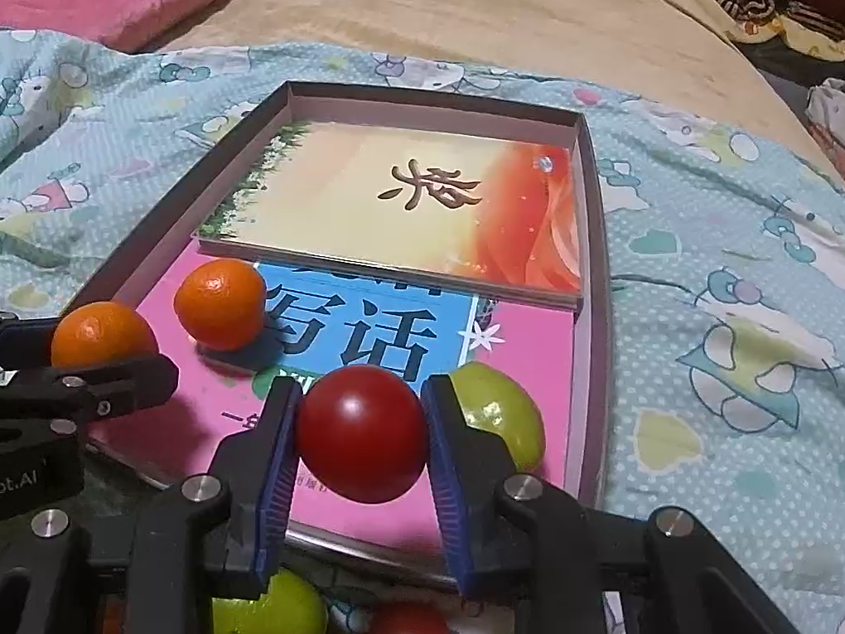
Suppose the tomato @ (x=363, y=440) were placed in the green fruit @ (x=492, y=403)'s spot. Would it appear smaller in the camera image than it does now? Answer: Yes.
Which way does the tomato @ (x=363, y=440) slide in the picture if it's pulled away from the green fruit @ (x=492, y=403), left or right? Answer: Left.
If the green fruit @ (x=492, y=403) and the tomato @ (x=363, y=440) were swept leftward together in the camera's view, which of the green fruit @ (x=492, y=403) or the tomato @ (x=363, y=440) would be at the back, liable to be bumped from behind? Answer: The green fruit.
